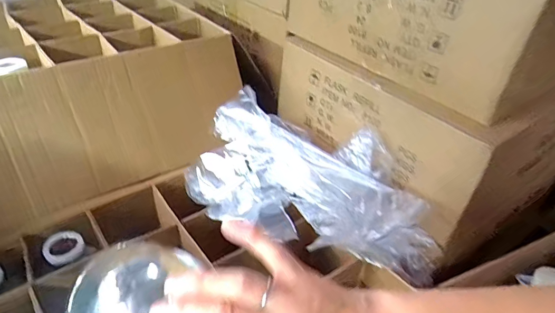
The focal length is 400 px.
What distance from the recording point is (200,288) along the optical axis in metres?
0.251

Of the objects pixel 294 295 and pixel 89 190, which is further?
pixel 89 190

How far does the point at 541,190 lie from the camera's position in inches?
38.48

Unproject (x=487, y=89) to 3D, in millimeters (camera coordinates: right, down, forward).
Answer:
(292, -93, 558)

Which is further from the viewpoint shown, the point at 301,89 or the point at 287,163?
the point at 301,89

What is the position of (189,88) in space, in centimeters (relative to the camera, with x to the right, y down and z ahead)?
(-16.9, -13.1, 76.8)

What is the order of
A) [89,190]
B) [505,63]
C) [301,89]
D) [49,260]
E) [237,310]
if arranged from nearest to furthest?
[237,310], [505,63], [49,260], [89,190], [301,89]

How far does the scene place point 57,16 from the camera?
2.950 feet

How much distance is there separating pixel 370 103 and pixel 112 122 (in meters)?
0.448

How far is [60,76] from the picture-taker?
2.153 ft

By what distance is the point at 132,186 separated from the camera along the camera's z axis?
2.369 feet

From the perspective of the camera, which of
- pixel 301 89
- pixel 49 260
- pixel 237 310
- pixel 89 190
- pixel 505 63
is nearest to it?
pixel 237 310

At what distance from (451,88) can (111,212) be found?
0.628 metres

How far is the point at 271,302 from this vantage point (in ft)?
0.837

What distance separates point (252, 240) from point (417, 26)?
475 millimetres

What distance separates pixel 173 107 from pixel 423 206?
470mm

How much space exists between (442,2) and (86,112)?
584mm

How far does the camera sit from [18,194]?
24.81 inches

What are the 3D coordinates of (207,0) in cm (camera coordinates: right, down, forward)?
(-20.1, -44.4, 114.5)

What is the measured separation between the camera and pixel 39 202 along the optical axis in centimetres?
64.7

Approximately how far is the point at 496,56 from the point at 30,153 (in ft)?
2.290

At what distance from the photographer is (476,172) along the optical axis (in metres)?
0.586

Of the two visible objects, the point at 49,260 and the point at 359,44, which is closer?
the point at 49,260
